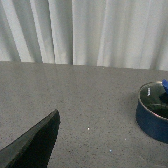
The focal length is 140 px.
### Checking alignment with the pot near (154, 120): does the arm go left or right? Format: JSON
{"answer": "right"}

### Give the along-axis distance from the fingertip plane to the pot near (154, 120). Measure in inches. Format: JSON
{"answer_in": 6.6}

